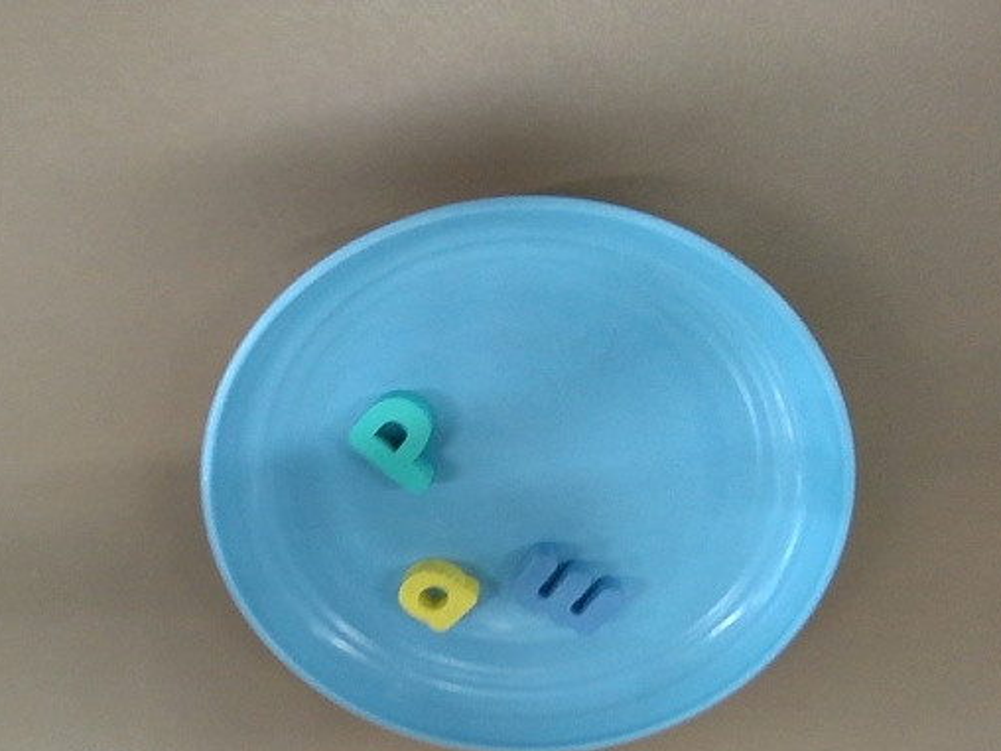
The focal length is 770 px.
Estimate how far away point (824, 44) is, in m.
0.190
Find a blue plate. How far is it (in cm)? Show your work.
Location: (753, 355)
Opposite edges: (201, 476), (856, 476)
Size in pixels = 856 − 201 = 655 px
True size ≈ 19.3 cm
Distance = focal length × true size / size in pixels = 770 × 19.3 / 655 = 22.7 cm
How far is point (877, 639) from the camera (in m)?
0.274
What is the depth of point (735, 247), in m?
0.216
